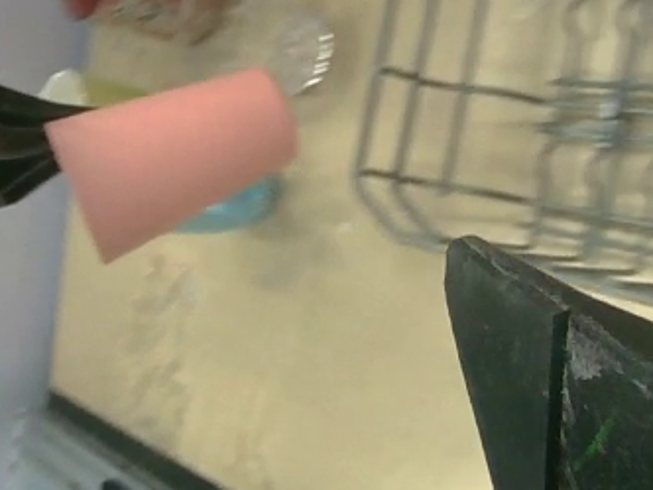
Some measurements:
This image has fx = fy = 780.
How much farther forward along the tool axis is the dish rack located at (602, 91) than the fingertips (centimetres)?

approx. 21.5 cm

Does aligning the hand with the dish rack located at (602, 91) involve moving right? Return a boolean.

true

